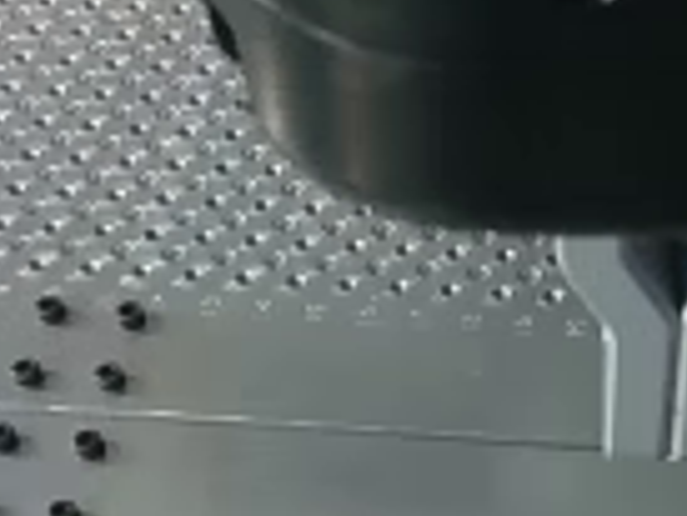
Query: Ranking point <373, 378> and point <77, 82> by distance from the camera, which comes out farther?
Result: Point <77, 82>.
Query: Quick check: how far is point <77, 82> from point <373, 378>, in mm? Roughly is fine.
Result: 213 mm.
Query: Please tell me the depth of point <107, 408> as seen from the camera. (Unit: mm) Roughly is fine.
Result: 562 mm.
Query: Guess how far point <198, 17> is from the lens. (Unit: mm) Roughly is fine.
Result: 713 mm.
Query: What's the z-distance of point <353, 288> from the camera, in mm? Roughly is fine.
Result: 593 mm.
